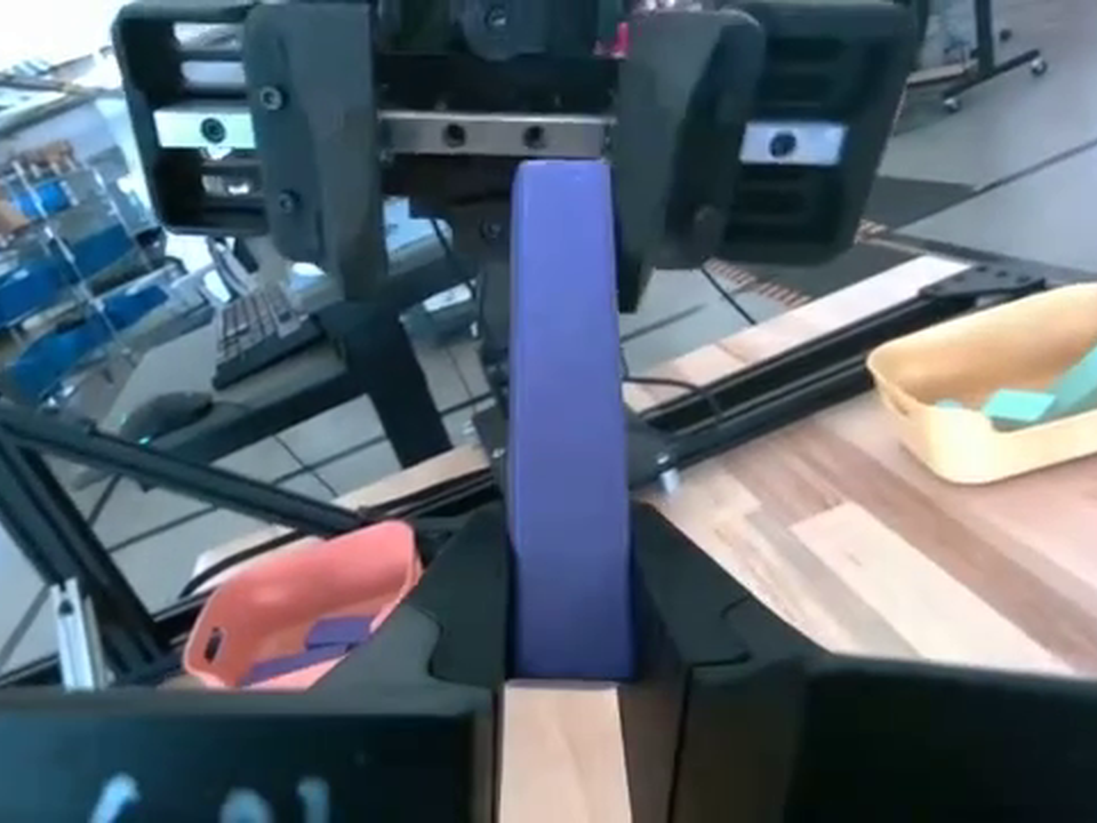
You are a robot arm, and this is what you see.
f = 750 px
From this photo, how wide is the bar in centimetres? 1.5
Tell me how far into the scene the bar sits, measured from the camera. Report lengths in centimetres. 10.1
